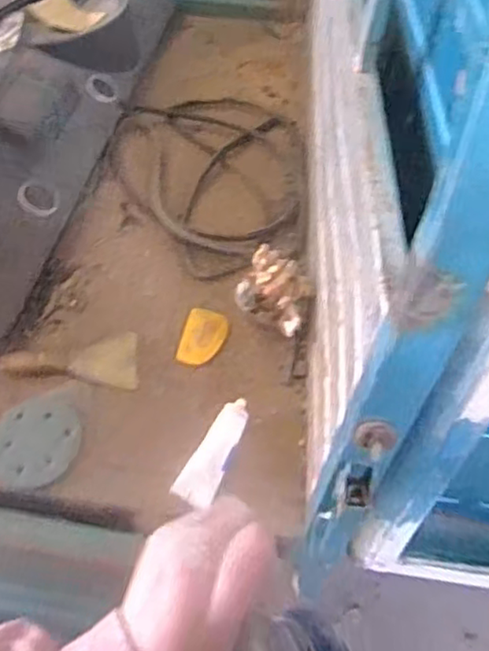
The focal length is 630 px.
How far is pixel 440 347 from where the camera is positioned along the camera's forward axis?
1.742 ft

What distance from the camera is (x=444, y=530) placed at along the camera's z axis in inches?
45.83

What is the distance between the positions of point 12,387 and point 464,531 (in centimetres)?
75.0

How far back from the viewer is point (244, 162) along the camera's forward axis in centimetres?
125.0

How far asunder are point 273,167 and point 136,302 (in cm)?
41.1

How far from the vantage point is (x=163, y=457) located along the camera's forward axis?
92.9 cm

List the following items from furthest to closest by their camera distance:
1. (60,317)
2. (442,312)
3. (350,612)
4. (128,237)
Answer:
1. (350,612)
2. (128,237)
3. (60,317)
4. (442,312)

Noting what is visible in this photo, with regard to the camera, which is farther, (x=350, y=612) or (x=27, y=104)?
(x=350, y=612)

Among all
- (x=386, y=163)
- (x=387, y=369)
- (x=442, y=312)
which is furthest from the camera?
(x=386, y=163)

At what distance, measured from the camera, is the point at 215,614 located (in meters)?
0.396

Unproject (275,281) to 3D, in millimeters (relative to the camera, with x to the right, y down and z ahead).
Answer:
(44, -78, 993)

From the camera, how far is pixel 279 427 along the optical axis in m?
0.961

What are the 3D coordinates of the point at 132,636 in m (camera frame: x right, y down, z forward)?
(-0.066, 0.166, 0.408)

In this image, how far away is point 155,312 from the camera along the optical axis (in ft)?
3.427

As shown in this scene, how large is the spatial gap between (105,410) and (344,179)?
1.540 feet

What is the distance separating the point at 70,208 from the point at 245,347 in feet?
1.358

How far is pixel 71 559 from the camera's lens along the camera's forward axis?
0.891 m

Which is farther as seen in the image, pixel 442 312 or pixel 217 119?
pixel 217 119

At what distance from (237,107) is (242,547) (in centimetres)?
117.7

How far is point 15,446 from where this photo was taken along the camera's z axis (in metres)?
0.903

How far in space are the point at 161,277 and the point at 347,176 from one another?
408 mm

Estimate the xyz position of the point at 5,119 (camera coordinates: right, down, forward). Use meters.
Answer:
(-0.444, -0.377, 1.068)

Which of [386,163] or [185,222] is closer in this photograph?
[386,163]
